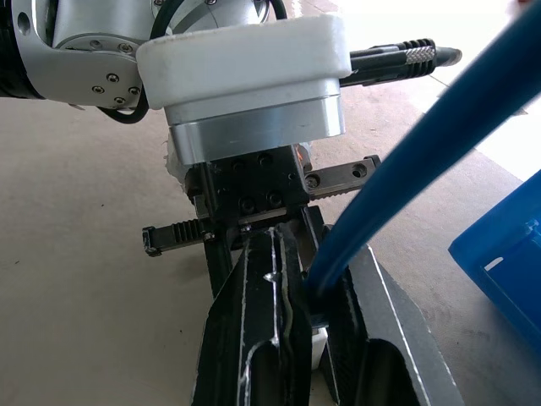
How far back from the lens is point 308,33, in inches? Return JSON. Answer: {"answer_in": 3.2}
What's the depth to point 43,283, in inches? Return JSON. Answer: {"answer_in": 6.8}
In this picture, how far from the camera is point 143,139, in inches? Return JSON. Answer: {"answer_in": 9.5}
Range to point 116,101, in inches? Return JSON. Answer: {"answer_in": 6.8}
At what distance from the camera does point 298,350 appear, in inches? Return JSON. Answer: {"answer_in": 2.4}
